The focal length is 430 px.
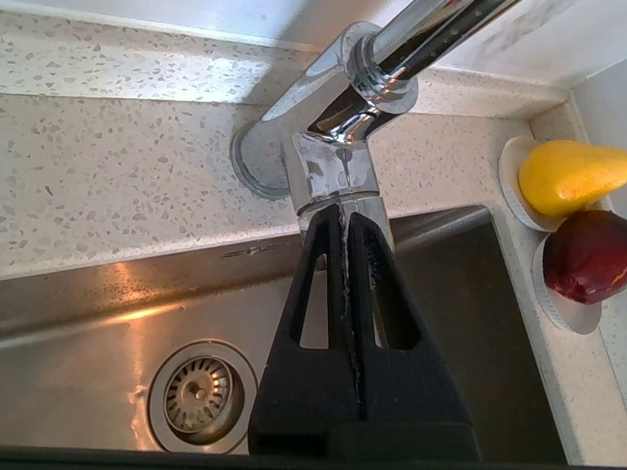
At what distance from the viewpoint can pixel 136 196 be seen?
0.763 ft

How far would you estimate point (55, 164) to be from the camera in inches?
8.42

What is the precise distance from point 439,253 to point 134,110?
357mm

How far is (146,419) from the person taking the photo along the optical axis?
38.4 centimetres

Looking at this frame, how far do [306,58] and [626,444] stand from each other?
475 millimetres

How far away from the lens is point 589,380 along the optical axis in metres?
0.427

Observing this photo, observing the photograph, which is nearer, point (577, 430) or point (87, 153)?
point (87, 153)

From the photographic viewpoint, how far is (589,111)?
0.464 metres

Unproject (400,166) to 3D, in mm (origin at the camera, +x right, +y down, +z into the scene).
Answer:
(74, -59, 368)

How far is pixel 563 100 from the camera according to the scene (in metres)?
0.474

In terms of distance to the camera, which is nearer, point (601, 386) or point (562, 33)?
point (562, 33)

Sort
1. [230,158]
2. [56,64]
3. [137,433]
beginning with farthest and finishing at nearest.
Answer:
1. [137,433]
2. [230,158]
3. [56,64]

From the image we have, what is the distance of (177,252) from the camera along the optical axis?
24.3 centimetres

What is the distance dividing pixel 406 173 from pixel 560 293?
7.86 inches

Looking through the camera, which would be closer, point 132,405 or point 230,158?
point 230,158

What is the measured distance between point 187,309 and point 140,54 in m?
0.284

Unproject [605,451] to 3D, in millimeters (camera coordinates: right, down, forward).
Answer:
(275, 204, 405)

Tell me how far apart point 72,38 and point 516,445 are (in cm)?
50.4

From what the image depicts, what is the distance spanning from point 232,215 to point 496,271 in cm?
29.6

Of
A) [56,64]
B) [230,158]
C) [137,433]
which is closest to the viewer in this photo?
[56,64]

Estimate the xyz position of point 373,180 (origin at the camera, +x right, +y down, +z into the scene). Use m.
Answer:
(0.031, -0.028, 0.220)

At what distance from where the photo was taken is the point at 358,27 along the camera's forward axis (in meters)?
0.189

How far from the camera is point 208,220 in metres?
0.254
